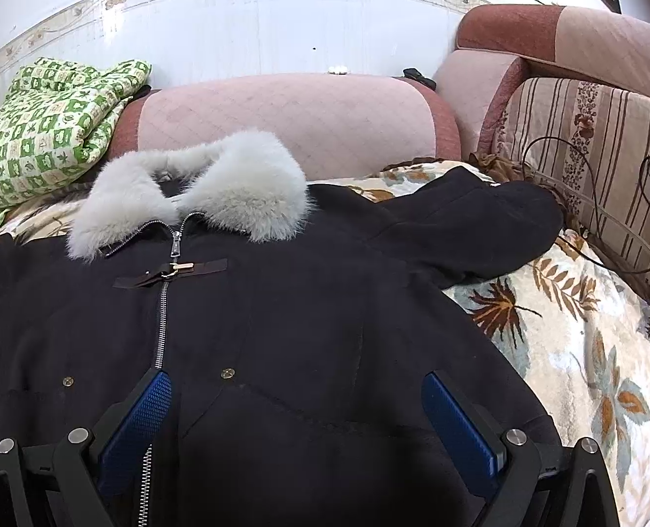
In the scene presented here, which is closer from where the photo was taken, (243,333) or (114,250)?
(243,333)

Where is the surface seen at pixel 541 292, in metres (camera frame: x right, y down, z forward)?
(0.262, 0.029, 0.295)

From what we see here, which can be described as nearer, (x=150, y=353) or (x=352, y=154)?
(x=150, y=353)

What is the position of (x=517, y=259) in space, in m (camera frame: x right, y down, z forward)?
(0.240, -0.009, 0.321)

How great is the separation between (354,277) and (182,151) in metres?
0.38

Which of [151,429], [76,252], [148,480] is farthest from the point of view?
[76,252]

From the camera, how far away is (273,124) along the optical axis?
52.9cm

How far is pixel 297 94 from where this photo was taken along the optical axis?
0.55 meters

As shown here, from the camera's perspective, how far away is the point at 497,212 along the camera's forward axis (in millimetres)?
322

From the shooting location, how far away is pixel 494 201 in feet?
1.08

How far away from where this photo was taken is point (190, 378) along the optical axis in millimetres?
178

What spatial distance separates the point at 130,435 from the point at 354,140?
0.60m

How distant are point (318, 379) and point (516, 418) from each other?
0.422 ft

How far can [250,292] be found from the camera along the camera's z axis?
261 mm

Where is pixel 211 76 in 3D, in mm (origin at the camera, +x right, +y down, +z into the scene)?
(-294, -518, 669)

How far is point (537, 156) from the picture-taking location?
510mm

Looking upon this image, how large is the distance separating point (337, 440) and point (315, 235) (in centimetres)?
23.6

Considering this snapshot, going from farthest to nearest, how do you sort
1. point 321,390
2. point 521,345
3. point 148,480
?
point 521,345 → point 321,390 → point 148,480

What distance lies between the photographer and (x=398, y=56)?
29.28 inches

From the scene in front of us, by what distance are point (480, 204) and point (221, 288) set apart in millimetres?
299

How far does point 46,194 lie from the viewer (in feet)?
1.39

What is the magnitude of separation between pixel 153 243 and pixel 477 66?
2.861ft

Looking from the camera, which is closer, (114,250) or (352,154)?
(114,250)
